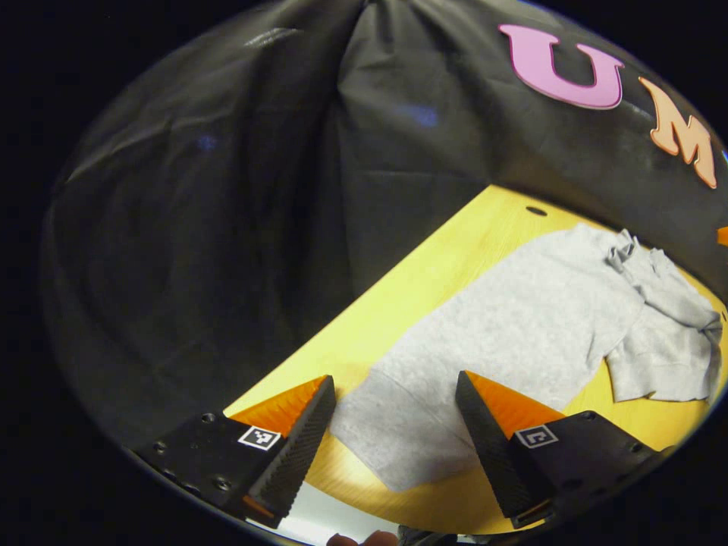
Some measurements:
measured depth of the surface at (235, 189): 343mm.
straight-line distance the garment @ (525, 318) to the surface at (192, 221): 453mm.
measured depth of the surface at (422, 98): 450mm.
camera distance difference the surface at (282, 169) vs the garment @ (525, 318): 232mm.
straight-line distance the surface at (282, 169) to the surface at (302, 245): 224mm.
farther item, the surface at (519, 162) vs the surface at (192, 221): The surface at (519, 162).
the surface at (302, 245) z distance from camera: 587mm.
